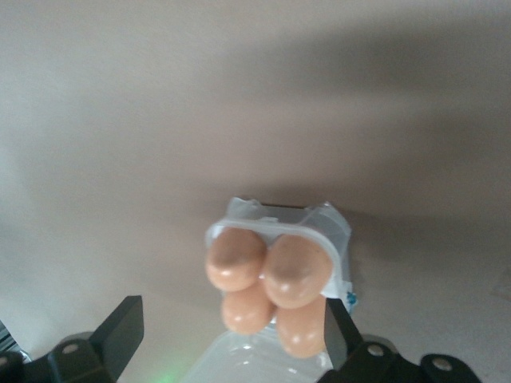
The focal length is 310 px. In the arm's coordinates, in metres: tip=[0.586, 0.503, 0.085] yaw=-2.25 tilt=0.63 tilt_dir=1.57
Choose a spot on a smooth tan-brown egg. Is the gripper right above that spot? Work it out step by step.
Smooth tan-brown egg: pixel (297, 269)
Where the gripper would land: (268, 264)
Error right in the picture ≈ 0.019 m
Error up in the picture ≈ 0.004 m
Picture right, in the arm's axes = (cos(yaw), sin(yaw)) = (cos(-2.25), sin(-2.25)) = (-0.628, -0.778)
Picture up, in the arm's axes = (-sin(yaw), cos(yaw)) = (0.778, -0.628)
Move = error right × picture right + error up × picture up = 0.019 × (-0.628, -0.778) + 0.004 × (0.778, -0.628) = (-0.009, -0.017) m
New position = tip + move = (0.586, 0.503) + (-0.009, -0.017) = (0.577, 0.486) m
Length of the move = √((-0.009)² + (-0.017)²) = 0.019 m
Lined up (within 0.02 m)? 0.019 < 0.02, so yes
